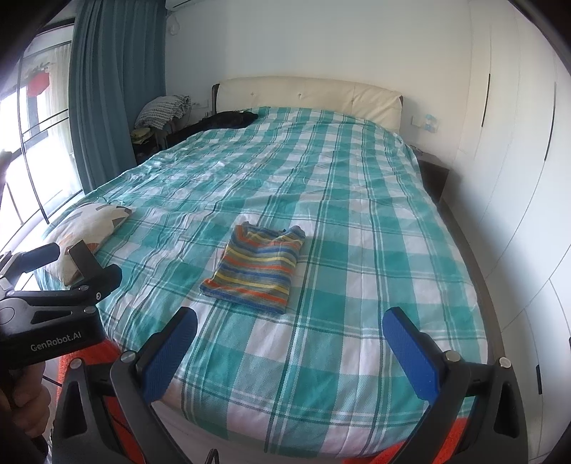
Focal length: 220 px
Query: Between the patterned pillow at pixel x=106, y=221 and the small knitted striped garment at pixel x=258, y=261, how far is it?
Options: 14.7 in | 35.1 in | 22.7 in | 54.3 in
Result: 22.7 in
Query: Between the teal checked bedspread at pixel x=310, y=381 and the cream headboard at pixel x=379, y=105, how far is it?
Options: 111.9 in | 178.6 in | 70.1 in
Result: 70.1 in
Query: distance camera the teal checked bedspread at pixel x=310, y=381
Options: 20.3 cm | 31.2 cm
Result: 31.2 cm
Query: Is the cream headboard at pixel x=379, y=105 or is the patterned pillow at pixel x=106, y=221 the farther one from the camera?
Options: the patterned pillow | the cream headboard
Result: the cream headboard
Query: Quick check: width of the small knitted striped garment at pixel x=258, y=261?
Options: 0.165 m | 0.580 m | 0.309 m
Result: 0.165 m
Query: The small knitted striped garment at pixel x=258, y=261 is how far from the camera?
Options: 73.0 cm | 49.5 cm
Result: 49.5 cm
